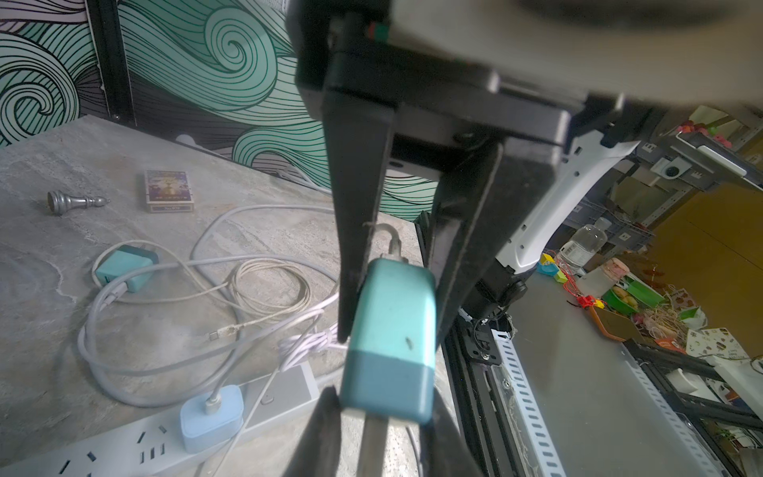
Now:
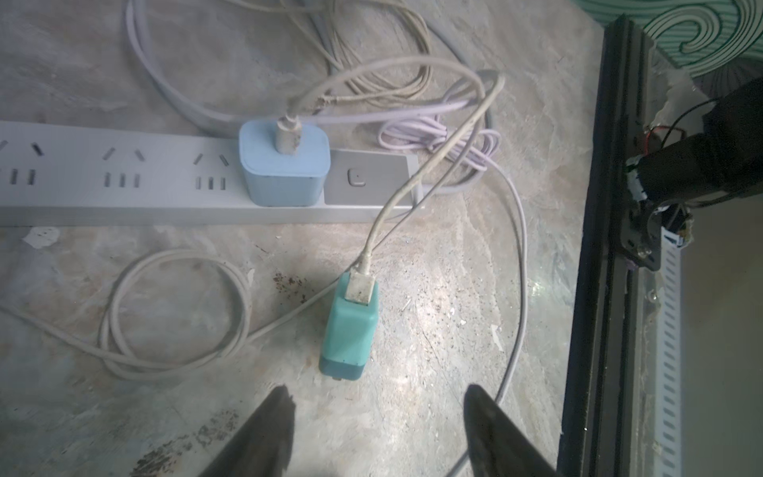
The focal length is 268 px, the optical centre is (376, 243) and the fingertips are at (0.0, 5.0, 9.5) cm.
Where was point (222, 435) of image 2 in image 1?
out of view
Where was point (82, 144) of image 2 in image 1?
[41, 470]
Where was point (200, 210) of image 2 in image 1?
out of view
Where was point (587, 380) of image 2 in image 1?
out of view
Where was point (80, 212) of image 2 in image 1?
out of view
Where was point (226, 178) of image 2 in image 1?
[165, 443]
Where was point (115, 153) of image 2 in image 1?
[69, 464]
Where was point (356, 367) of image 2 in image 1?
out of view
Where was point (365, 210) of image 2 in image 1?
[278, 418]
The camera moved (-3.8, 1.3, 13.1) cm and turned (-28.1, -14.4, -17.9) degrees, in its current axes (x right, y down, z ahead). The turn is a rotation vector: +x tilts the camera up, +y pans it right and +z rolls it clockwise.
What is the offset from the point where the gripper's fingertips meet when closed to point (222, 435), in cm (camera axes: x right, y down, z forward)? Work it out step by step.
Match in image 1: out of view, so can't triangulate
Depth by eye: about 16.3 cm
Right of the camera: about -9.4 cm
Down from the camera: about 11.0 cm
Offset = (right, down, depth) - fingertips = (-9.4, 11.0, 16.3) - (0.0, 5.0, 9.5) = (-9.4, 6.0, 6.8) cm
Between the fingers? no
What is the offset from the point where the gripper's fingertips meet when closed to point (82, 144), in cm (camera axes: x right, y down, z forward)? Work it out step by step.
Match in image 1: (41, 470)
Lens distortion: small
Corrected for the turn = (41, 470) rotated by (28.1, 14.4, 17.9) degrees = (187, 216)
Disparity in x = 187 - 82 = 105 px
Pixels from centre = 187 - 376 = -189 px
Depth = (focal length * move right - pixels from centre * move ahead) / disparity = (268 * (-3.8) - (-189) * 13.1) / 105 = (-1018.4 - (-2475.9)) / 105 = 1457.5 / 105 = 13.9 cm
Right of the camera: about -15.3 cm
Down from the camera: about -4.9 cm
Offset = (right, down, depth) - fingertips = (-15.3, -4.9, 13.9) - (0.0, 5.0, 9.5) = (-15.3, -9.9, 4.4) cm
Between the fingers? no
